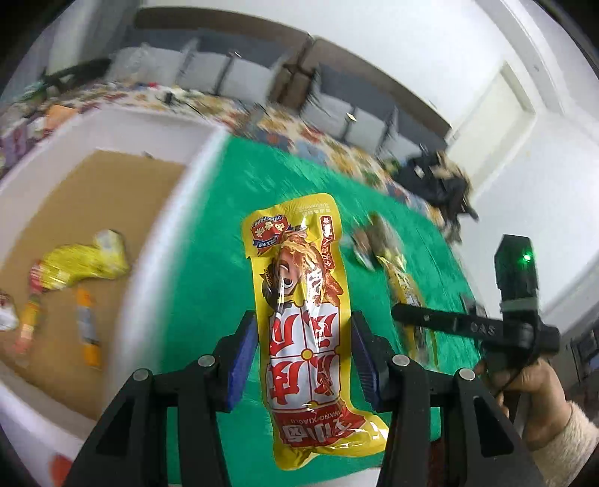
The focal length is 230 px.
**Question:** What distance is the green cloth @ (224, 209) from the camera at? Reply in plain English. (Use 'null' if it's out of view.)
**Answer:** 38 centimeters, roughly.

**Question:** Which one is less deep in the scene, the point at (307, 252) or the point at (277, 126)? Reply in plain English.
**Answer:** Pretty sure it's the point at (307, 252).

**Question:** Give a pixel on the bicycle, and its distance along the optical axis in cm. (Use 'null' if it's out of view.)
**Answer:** null

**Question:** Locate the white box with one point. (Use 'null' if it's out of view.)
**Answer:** (161, 239)

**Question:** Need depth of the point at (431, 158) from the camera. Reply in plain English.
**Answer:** 134 centimeters from the camera.

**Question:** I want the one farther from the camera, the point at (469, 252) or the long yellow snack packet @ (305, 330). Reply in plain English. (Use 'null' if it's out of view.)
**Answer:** The point at (469, 252) is farther.

